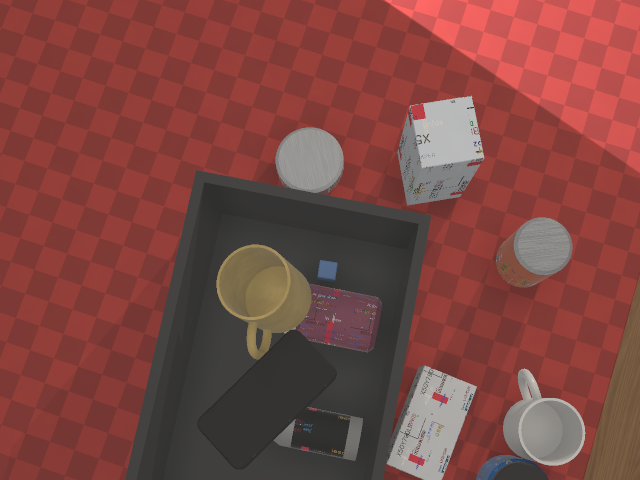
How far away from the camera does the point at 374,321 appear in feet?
3.511

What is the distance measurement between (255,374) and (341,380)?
0.502 feet

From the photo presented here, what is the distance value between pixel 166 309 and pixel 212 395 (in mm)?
191

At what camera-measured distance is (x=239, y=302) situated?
1.058m

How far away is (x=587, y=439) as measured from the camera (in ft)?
3.650

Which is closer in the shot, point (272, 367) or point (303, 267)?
point (272, 367)

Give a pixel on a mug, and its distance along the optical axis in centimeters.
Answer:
(261, 291), 108.4 centimeters

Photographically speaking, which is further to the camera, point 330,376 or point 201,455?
point 201,455

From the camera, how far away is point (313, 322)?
1.073 meters

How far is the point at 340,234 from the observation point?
114.3 cm

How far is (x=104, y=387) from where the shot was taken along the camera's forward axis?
1.130 metres

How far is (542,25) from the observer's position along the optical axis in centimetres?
120.5

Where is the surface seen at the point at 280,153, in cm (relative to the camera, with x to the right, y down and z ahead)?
(-4.9, -10.8, 114.3)

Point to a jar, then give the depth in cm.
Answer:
(341,318), 107.1 cm

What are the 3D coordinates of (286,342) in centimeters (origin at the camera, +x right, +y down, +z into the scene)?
(-3.7, 11.3, 101.3)

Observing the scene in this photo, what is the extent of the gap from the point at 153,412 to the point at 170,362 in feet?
0.209

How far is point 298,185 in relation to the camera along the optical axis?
113.5cm

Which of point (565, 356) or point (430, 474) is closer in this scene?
point (430, 474)

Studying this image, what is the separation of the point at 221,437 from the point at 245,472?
12.8cm
